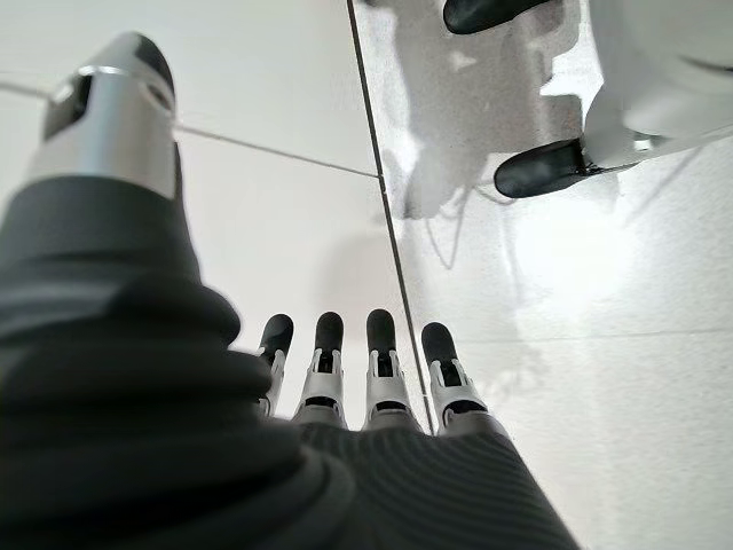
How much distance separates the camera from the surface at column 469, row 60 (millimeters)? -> Roughly 575 mm
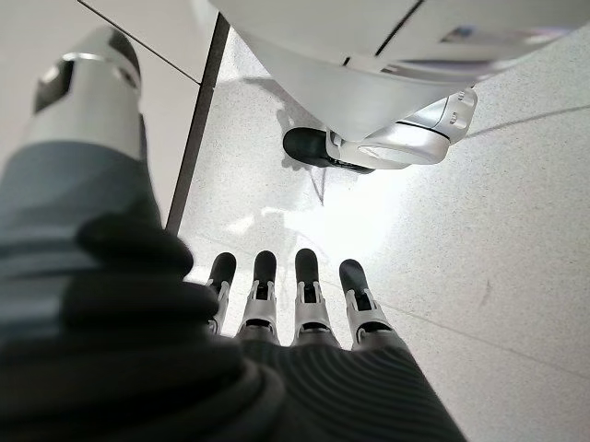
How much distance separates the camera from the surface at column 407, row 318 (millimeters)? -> Roughly 591 mm
